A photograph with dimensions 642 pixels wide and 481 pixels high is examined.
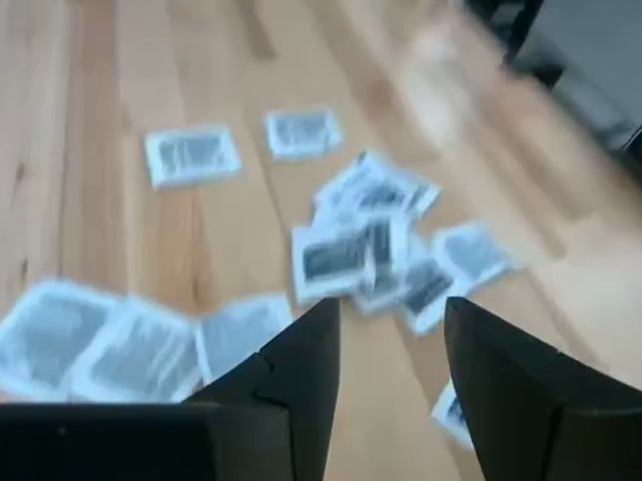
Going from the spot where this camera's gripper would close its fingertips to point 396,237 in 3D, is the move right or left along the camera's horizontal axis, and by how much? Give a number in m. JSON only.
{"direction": "right", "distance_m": 0.027}

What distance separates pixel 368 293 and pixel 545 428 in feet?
0.589

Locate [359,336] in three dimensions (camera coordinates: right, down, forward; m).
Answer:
(0.021, 0.051, 0.228)

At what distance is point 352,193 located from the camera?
285 mm

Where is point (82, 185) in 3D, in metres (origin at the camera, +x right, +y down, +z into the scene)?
(-0.148, -0.035, 0.282)

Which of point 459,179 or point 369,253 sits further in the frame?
point 459,179

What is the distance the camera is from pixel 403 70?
396mm

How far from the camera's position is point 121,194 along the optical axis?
0.916 ft

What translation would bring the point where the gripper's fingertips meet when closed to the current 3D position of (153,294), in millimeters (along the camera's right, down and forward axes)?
(-107, 9, 128)

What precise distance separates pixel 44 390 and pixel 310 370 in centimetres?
18.6

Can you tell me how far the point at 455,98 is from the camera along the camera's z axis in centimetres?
37.4

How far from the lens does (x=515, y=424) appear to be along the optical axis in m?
0.067

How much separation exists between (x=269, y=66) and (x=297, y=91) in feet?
0.144

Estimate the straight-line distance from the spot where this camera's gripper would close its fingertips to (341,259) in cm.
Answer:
13.5

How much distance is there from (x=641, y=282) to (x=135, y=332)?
11.83 inches

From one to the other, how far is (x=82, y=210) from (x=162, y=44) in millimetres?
194

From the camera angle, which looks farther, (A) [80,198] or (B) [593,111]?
(B) [593,111]

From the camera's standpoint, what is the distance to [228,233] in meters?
0.265

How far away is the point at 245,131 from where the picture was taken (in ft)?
1.064

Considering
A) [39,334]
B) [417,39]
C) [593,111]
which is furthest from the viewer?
[417,39]

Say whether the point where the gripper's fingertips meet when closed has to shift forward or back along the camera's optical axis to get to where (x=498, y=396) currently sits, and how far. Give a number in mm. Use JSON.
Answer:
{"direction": "back", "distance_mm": 34}

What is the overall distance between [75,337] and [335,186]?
170mm

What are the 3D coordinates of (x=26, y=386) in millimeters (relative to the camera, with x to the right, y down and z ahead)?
(-132, 66, 203)

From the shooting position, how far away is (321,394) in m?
0.079

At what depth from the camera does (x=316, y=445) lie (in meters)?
0.076

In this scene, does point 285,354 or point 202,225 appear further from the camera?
point 202,225

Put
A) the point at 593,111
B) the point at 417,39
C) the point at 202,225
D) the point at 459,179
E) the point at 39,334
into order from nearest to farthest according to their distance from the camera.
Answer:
1. the point at 39,334
2. the point at 202,225
3. the point at 459,179
4. the point at 593,111
5. the point at 417,39
